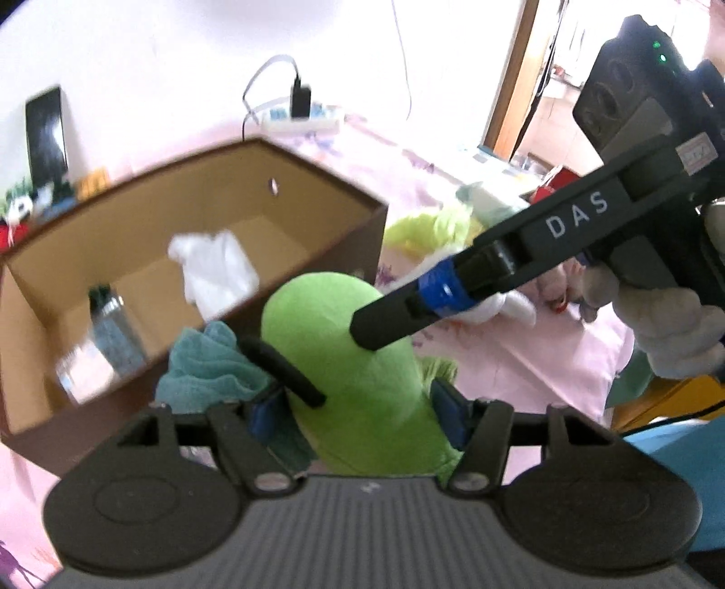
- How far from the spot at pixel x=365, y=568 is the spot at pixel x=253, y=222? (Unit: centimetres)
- 40.9 centimetres
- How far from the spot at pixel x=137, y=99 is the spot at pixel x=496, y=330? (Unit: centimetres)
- 67.4 centimetres
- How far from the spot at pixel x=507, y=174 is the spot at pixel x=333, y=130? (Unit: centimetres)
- 49.7 centimetres
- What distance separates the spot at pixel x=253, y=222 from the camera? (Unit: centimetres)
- 39.3 centimetres
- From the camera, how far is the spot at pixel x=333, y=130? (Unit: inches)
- 24.7 inches
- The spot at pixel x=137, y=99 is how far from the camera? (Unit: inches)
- 15.9 inches
